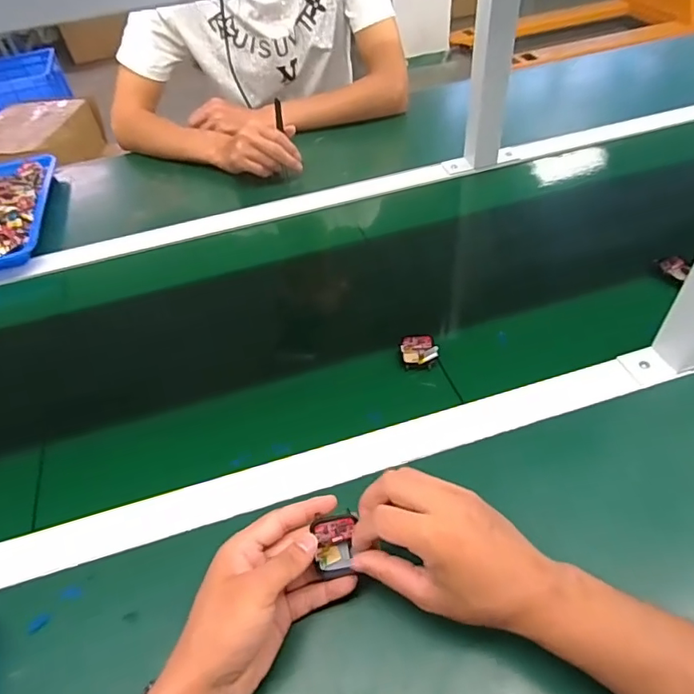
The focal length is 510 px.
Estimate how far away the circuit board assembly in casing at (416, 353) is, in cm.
54.9
